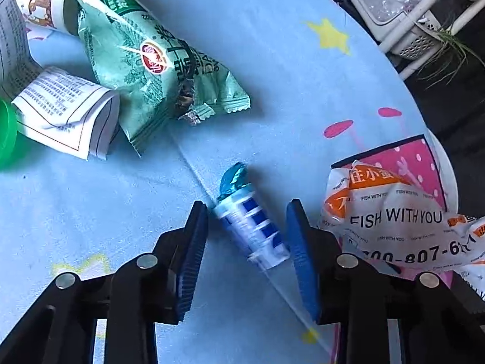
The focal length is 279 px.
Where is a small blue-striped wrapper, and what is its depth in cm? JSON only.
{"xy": [251, 229], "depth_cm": 11.7}
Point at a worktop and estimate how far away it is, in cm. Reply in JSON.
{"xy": [29, 224], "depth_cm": 9.5}
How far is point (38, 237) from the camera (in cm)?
9.5
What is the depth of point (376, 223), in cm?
13.5
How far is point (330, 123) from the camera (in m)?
0.184
